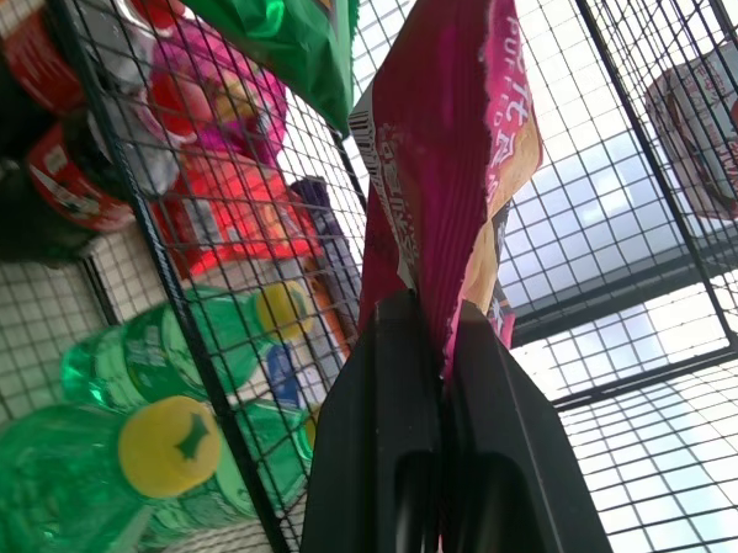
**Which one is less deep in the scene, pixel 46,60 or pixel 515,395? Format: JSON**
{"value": "pixel 515,395"}

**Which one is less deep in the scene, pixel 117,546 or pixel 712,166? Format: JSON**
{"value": "pixel 117,546"}

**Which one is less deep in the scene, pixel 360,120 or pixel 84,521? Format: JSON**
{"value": "pixel 360,120"}

